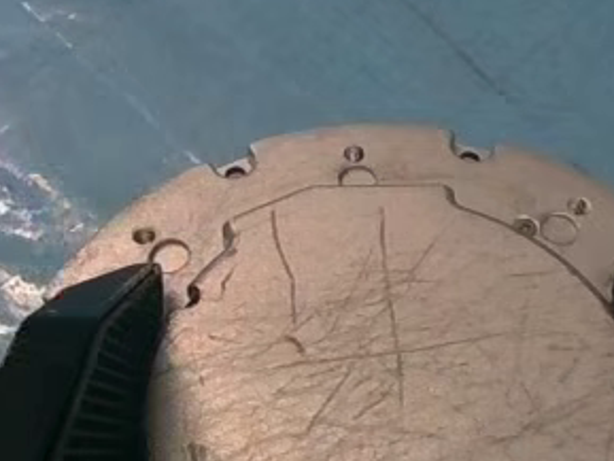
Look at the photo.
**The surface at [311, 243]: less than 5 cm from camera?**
nope

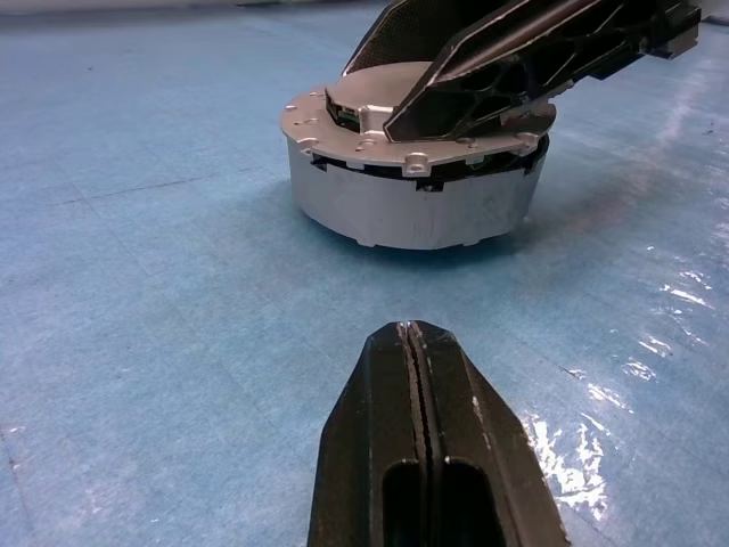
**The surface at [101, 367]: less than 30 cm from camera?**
yep

